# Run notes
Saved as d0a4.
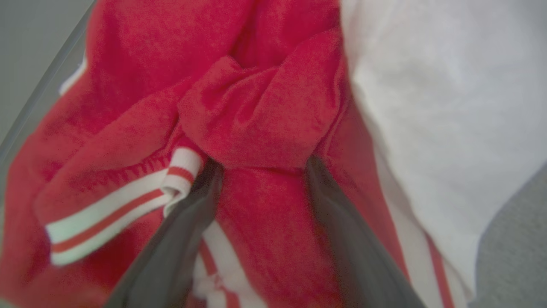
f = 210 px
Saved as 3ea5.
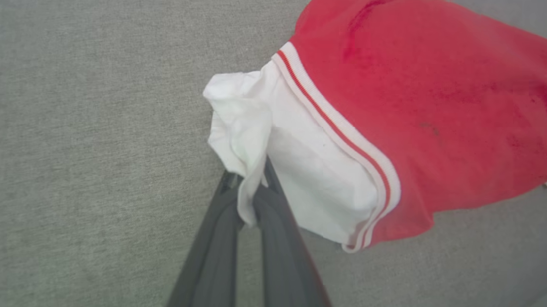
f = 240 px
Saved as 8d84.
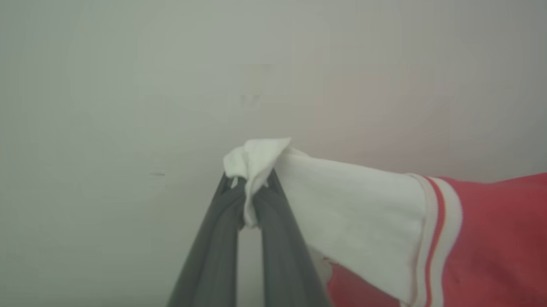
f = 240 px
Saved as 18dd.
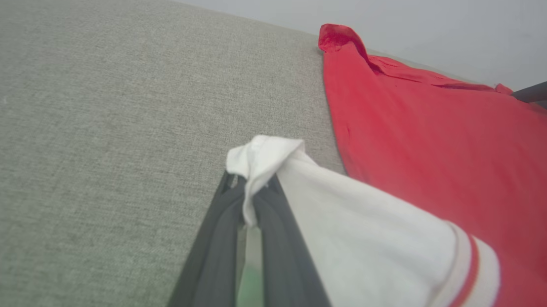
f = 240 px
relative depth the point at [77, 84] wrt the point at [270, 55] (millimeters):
-94
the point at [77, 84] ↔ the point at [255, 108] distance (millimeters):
127
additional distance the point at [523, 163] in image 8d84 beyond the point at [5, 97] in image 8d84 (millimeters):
127
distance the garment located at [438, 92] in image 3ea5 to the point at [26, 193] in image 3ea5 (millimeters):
279
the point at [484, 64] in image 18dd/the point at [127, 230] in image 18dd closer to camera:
point at [127, 230] in image 18dd
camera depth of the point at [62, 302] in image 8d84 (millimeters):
351
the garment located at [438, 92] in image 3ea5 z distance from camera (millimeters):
171
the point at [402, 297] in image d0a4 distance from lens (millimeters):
49
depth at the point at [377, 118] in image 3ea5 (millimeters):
164
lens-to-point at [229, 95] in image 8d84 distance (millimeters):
274
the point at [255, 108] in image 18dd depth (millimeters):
185
